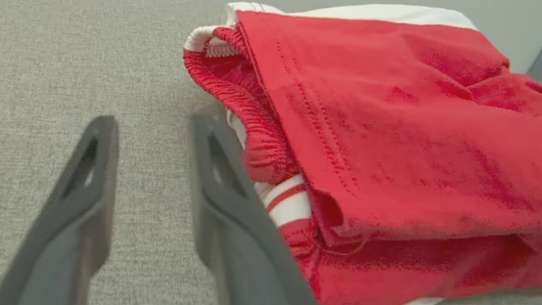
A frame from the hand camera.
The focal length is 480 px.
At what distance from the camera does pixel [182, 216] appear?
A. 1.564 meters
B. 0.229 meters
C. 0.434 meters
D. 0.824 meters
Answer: B
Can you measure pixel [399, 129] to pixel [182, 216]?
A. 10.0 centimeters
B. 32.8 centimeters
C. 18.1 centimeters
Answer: A
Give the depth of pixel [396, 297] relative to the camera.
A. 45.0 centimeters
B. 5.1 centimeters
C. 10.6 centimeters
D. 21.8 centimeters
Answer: D
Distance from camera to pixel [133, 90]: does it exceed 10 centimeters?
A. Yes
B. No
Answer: A
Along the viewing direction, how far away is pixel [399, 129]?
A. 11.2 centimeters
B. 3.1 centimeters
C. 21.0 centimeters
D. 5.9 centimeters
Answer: C
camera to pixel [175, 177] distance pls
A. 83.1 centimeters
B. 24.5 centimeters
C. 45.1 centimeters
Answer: B
